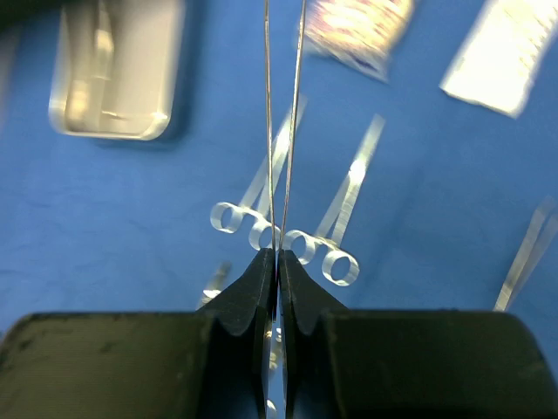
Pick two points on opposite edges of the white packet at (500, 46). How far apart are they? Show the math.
Actual size ≈ 6.0 cm
Edges: (469, 33), (540, 62)
Apparent size = √((540 - 469)² + (62 - 33)²) = 77 px
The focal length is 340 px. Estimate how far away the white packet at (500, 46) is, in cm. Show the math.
Distance from the camera = focal length × actual size / apparent size = 340 × 6.0 / 77 = 26.5 cm
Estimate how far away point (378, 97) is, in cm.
31.6
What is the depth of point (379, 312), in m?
0.033
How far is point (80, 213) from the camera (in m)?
0.435
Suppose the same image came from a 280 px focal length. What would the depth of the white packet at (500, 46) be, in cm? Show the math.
Distance from the camera = focal length × actual size / apparent size = 280 × 6.0 / 77 = 21.8 cm
